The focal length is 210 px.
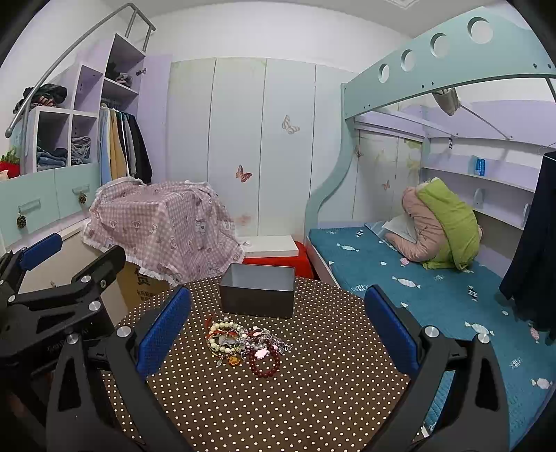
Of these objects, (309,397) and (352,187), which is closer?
(309,397)

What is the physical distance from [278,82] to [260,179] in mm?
794

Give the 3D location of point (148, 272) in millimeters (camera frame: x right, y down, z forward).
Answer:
(-561, 197, 795)

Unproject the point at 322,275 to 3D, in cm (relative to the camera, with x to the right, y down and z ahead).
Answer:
(28.0, 30.5, 131.6)

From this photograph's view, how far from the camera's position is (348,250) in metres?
1.38

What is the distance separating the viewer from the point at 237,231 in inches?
67.17

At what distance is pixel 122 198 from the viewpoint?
37.84 inches

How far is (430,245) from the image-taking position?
1.06 meters

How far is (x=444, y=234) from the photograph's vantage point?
1003mm

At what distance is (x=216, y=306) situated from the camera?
0.42 meters

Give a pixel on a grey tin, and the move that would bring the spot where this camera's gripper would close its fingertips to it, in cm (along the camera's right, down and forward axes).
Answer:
[257, 296], offset (-3.9, 9.2, 25.4)

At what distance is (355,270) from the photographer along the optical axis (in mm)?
1126

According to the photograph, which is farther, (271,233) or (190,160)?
(271,233)

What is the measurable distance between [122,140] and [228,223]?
0.93 metres

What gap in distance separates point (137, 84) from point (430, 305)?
7.831ft

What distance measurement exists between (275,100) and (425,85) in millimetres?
1115

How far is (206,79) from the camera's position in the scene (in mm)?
1305

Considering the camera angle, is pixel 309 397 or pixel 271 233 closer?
pixel 309 397
